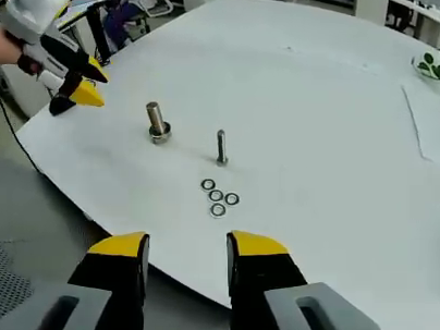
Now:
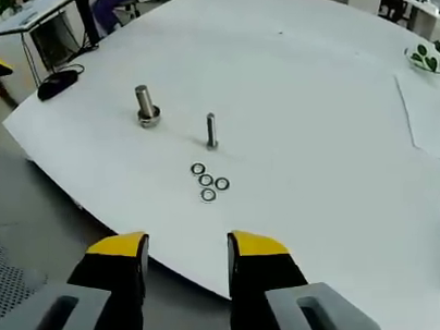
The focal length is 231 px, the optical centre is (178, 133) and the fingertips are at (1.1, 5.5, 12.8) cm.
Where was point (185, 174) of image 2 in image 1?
[195, 190]
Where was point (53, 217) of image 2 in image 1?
[64, 230]
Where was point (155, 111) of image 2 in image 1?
[166, 127]
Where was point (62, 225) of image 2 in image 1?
[73, 239]
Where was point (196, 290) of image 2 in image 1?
[202, 302]
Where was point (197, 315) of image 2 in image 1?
[203, 327]
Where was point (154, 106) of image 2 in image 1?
[164, 122]
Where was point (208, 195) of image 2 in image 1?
[217, 210]
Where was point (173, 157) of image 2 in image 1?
[183, 173]
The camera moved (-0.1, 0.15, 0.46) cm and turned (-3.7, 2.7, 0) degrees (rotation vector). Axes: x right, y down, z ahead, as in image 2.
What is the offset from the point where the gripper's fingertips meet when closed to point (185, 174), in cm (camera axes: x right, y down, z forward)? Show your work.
Same point in image 1: (195, 190)
Lens distortion: small
Without the rotation = (195, 190) rotated by (3.7, -2.7, 0) degrees = (184, 174)
Disparity in x = 184 - 185 = -1 px, too small to triangulate
Depth by eye ≈ 29.2 cm
Right of the camera = (x - centre x) × depth / focal length = (185 - 178) × 29.2 / 231 = 0.9 cm
Down from the camera = (y - centre y) × depth / focal length = (174 - 133) × 29.2 / 231 = 5.2 cm
From the fingertips = (right, down, depth) - fingertips = (0.9, 5.2, 29.2) - (1.1, 5.5, 12.8) = (-0.2, -0.3, 16.4) cm
Between the fingers? no
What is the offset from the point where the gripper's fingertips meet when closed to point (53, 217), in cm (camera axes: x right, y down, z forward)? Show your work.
Same point in image 1: (64, 230)
Lens distortion: too large to triangulate
Depth by eye ≈ 27.7 cm
Right of the camera ≈ -17.7 cm
Down from the camera ≈ 12.0 cm
From the fingertips = (right, down, depth) - fingertips = (-17.7, 12.0, 27.7) - (1.1, 5.5, 12.8) = (-18.8, 6.5, 14.9) cm
Between the fingers? no
